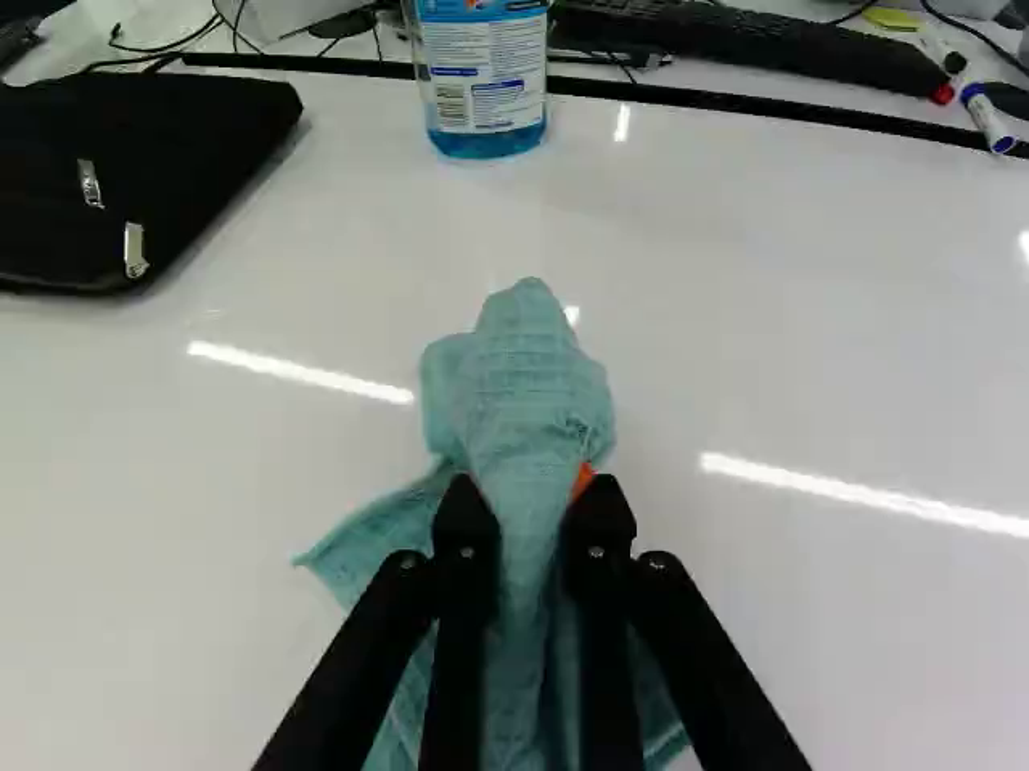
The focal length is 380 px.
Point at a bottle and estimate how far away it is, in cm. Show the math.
Pixel: (481, 73)
Endpoints: (417, 79), (545, 79)
Apparent span = 545 − 417 = 128 px
Actual span ≈ 10.4 cm
Distance = focal length × actual span ÷ apparent span = 380 × 10.4 ÷ 128 = 30.9 cm
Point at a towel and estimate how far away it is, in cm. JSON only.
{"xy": [518, 387], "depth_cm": 16.6}
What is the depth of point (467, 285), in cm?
27.7
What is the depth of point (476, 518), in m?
0.139
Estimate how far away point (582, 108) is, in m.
0.396
